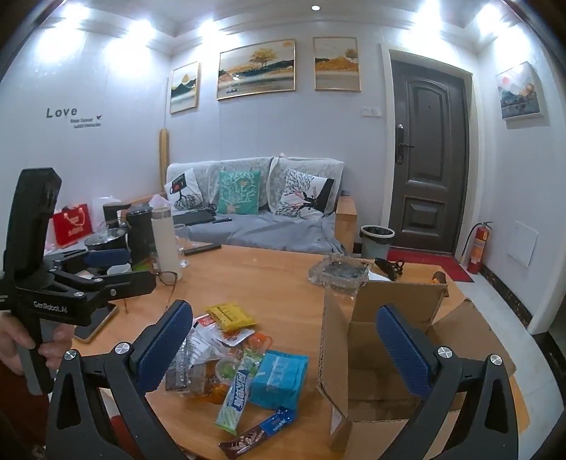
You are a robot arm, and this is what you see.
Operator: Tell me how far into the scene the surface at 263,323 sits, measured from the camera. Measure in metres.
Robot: 0.447 metres
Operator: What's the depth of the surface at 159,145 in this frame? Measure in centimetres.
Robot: 207.5 centimetres
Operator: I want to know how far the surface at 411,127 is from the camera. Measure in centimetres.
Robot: 163.9 centimetres
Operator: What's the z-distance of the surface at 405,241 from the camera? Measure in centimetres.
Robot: 202.6 centimetres
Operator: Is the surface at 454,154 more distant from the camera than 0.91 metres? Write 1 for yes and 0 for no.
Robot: 1
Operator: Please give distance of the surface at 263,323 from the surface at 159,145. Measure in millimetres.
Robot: 2507 millimetres
